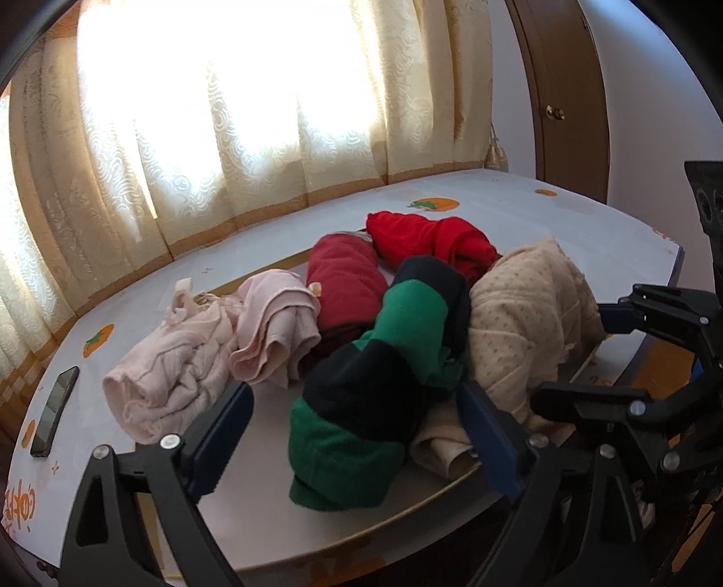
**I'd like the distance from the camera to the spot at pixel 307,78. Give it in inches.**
14.8 in

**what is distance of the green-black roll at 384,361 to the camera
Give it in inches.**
3.9 in

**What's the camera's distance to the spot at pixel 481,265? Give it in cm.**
19.8 cm

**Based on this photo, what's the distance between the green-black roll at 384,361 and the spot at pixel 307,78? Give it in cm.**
53.7 cm

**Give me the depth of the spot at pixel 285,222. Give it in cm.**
48.4 cm

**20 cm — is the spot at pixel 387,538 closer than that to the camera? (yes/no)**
Yes

